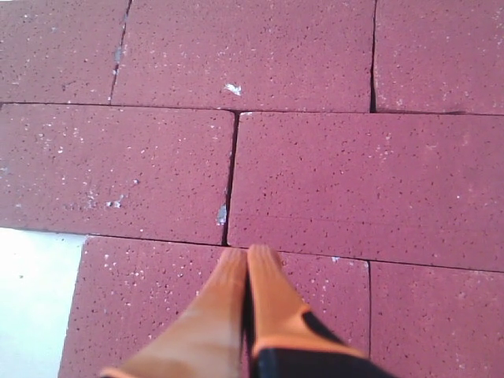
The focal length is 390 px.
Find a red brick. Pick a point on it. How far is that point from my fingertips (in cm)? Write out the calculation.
Where the fingertips would meet: at (249, 275), depth ≈ 12.0 cm
Red brick: at (375, 187), depth ≈ 30.8 cm
Ahead = object depth - fingertip depth = 30.8 - 12.0 = 18.8 cm
Right of the fingertips ≈ 9.9 cm
Down from the fingertips ≈ -2.1 cm
Straight-line distance = sqrt(ahead^2 + right^2 + down^2) = sqrt(18.8^2 + 9.9^2 + (-2.1)^2) = 21.4 cm
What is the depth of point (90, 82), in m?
0.38
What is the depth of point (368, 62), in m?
0.34
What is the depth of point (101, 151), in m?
0.36
